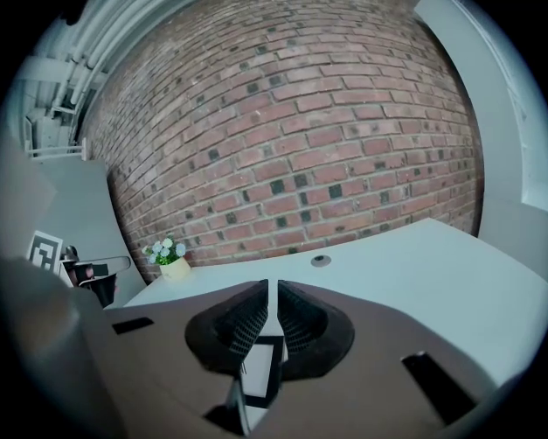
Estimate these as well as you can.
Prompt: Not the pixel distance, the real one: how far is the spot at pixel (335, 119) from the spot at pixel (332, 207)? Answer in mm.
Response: approximately 282 millimeters

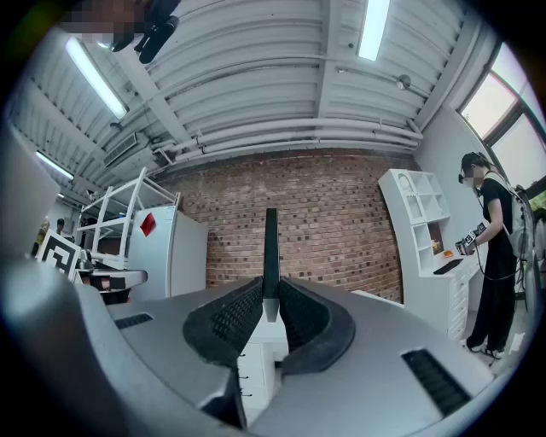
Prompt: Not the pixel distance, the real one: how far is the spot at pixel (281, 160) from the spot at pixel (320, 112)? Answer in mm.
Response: approximately 768 millimeters

